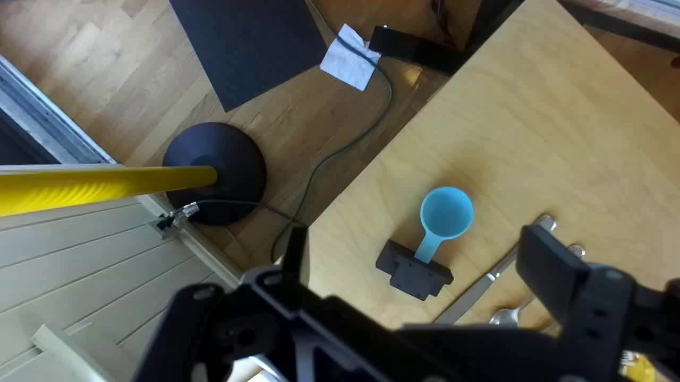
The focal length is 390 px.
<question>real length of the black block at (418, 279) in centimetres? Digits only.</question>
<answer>9.3</answer>
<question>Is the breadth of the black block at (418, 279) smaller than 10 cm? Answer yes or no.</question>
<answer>Yes.</answer>
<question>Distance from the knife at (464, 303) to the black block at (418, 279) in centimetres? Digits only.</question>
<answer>9.7</answer>
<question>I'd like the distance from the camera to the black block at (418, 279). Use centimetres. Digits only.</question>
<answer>51.8</answer>
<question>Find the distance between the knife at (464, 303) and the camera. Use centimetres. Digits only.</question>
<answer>56.3</answer>
